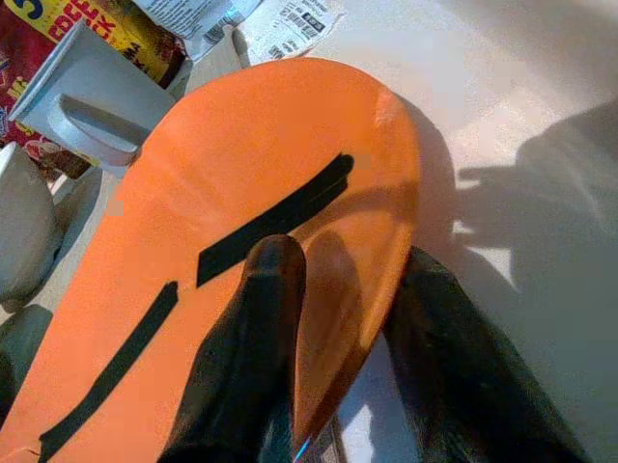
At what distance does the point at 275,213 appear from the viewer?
0.151 metres

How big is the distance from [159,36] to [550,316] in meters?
0.353

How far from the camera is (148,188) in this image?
0.789 ft

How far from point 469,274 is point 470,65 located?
0.073 metres

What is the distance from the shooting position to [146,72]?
1.084 feet

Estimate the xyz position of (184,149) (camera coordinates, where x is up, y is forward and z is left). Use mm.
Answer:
(45, 226, 72)

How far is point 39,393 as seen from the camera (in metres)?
0.200

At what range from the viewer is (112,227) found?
0.819 ft

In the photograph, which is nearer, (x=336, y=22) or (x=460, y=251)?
(x=460, y=251)

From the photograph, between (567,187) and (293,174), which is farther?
(293,174)

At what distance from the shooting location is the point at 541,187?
99 millimetres

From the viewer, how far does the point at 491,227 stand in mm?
101

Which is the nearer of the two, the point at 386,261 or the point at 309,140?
the point at 386,261

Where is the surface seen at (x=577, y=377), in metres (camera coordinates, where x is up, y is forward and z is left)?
(-0.029, 0.076, -0.052)

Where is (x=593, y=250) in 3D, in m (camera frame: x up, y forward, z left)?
(-0.005, 0.086, -0.063)

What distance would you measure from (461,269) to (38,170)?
0.360 m

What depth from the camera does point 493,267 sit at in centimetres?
9.5

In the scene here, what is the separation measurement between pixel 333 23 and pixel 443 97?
0.343 feet

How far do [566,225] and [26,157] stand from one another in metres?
0.381

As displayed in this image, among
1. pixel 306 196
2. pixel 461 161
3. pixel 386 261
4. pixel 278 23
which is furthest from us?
pixel 278 23

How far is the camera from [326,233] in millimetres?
124

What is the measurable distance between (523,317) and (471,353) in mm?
32

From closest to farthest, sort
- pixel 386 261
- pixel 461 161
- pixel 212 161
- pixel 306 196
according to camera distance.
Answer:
pixel 386 261
pixel 461 161
pixel 306 196
pixel 212 161
